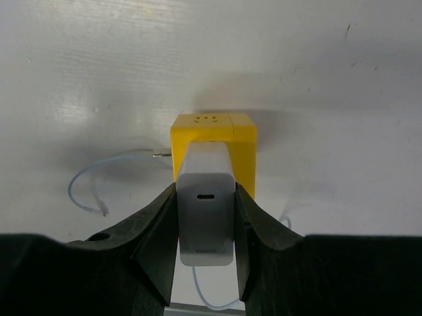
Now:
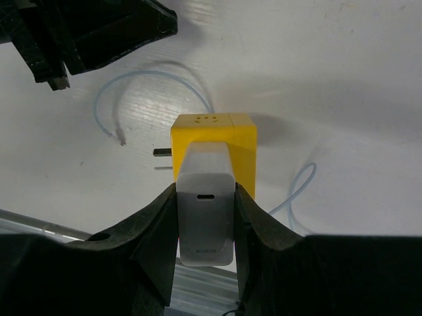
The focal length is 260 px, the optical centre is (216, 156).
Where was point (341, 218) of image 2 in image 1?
hidden
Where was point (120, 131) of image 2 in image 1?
[101, 203]
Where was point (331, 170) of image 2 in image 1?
[310, 214]
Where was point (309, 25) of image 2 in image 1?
[267, 91]
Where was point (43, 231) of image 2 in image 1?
hidden
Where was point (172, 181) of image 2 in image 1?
hidden
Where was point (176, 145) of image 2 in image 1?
moved
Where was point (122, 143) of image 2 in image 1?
[104, 213]
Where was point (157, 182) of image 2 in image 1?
hidden
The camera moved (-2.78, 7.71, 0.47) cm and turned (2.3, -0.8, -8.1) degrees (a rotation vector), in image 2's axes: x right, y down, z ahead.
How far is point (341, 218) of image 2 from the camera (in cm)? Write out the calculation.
Same point in image 1: hidden, so can't triangulate
Depth by eye ~ 30.7 cm
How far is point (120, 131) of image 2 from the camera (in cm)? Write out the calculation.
Same point in image 1: (101, 203)
Lens distortion: small
With the camera's turn undone = (101, 203) rotated by (-2.3, 0.8, 8.1) degrees = (98, 197)
Shift in y = 197 - 131 = 66 px
Pixels from centre = 197 - 156 = 41 px
Depth = (focal length * move down - pixels from centre * move ahead) / shift = (260 * 7.71 - 41 * 0.47) / 66 = (2004.6 - 19.27) / 66 = 1985.33 / 66 = 30.1 cm
